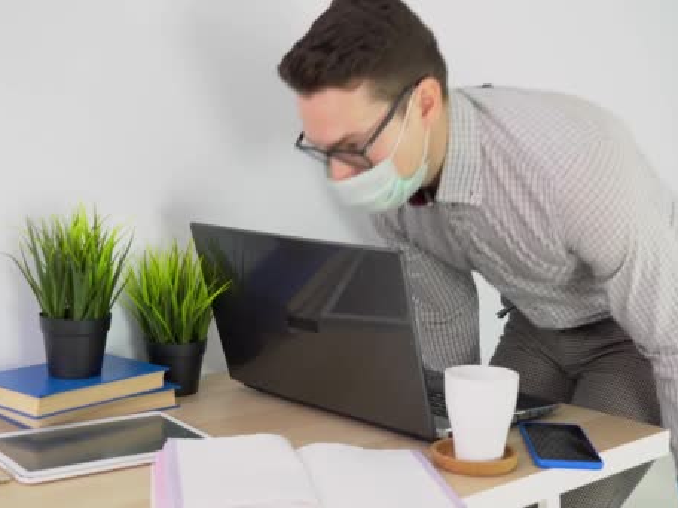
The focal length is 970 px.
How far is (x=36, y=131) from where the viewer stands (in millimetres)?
1321

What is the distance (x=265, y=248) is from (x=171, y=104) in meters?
0.32

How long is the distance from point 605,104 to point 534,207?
3.09 ft

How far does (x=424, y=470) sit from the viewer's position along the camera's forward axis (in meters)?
1.04

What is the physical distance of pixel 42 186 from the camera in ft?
4.38

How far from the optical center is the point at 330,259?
117 centimetres

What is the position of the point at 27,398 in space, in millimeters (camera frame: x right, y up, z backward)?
(-380, -177, -1193)

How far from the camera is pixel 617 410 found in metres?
1.35

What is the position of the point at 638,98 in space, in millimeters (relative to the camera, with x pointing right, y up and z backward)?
(657, 341, -2131)

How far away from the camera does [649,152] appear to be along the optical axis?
2.17 meters

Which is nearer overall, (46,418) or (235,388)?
(46,418)

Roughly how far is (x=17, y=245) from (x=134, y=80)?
0.29m

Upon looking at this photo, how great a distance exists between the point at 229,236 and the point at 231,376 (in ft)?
0.78

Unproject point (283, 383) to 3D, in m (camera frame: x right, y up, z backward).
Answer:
(-0.08, -0.18, -1.34)

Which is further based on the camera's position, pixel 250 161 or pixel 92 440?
pixel 250 161

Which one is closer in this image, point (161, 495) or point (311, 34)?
point (161, 495)

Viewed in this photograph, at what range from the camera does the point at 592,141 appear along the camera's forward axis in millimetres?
1189

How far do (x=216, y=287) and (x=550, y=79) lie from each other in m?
0.92

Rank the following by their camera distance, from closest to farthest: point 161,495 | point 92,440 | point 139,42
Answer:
1. point 161,495
2. point 92,440
3. point 139,42

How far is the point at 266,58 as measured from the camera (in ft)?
5.09

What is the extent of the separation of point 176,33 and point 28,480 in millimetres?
703

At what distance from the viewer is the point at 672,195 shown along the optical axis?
4.58 ft

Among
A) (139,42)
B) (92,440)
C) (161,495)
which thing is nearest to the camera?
(161,495)
